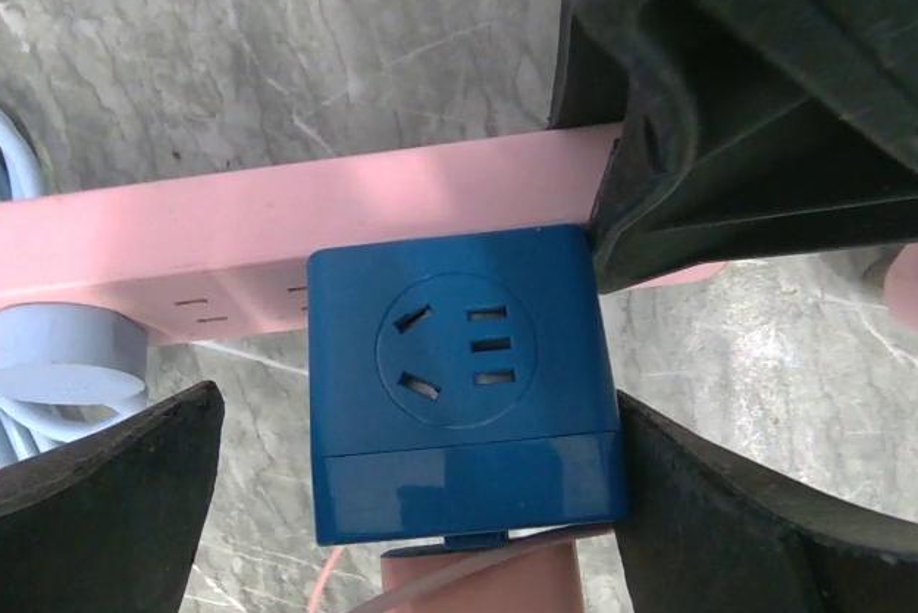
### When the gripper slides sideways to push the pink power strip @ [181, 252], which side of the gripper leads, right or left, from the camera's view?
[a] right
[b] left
b

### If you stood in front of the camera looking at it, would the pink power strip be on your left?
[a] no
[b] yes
a

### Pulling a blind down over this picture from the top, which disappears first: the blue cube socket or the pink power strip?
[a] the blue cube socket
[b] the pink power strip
b

